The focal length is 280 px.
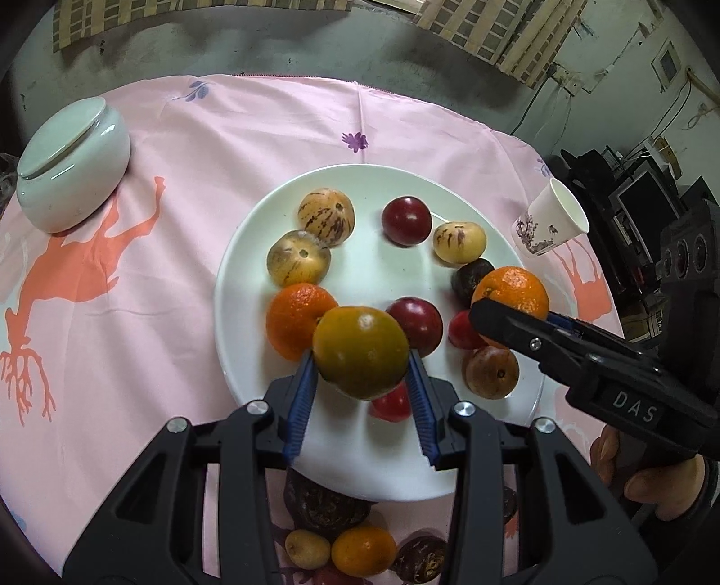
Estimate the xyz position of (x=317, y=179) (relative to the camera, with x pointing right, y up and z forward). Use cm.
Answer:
(-3.4, 8.5, 20.8)

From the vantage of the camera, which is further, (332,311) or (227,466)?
(332,311)

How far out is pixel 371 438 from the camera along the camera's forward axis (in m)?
0.157

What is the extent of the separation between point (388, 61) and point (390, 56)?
1.8 cm

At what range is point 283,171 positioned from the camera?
233mm

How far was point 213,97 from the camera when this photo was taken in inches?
9.82

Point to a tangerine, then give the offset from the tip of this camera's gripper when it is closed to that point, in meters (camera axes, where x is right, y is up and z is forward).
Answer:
(360, 351), offset (0.000, 0.011, -0.030)

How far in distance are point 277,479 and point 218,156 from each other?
0.874 ft

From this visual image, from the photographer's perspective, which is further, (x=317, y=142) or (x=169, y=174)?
(x=317, y=142)

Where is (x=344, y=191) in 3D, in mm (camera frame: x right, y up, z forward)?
(-13, 80, 224)

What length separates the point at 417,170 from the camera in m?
0.289

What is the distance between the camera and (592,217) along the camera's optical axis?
33.01 inches

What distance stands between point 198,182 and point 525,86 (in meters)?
1.110

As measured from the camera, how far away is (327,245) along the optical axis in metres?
0.194

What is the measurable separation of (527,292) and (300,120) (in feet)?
0.931

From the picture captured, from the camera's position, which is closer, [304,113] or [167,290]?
[167,290]

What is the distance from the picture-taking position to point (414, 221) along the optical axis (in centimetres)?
21.0

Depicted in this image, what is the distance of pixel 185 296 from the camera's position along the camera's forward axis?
16.3 centimetres
